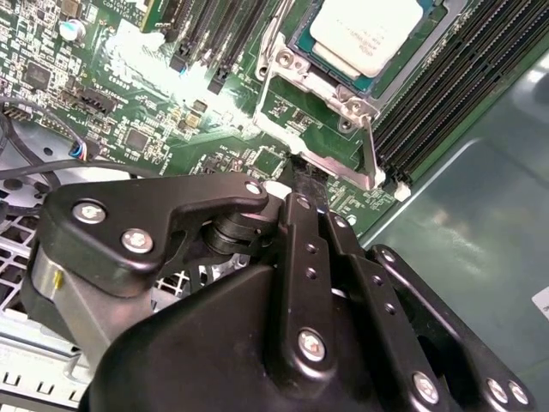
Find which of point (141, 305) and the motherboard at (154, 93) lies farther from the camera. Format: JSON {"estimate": "motherboard at (154, 93)"}
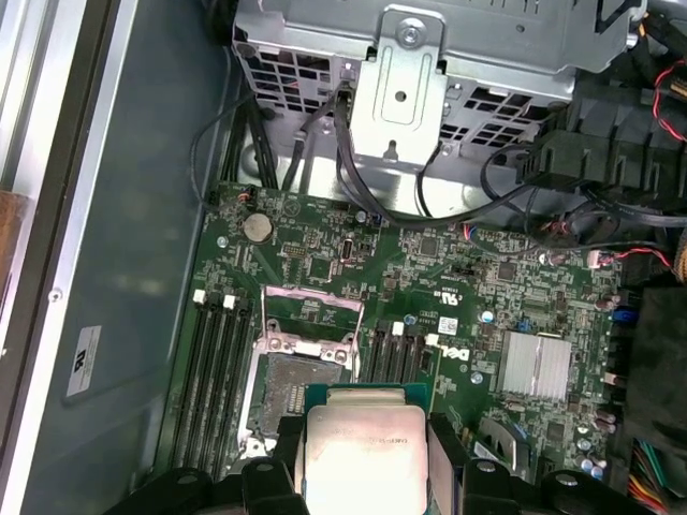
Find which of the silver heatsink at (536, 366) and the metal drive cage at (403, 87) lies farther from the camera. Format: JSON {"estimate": "silver heatsink"}
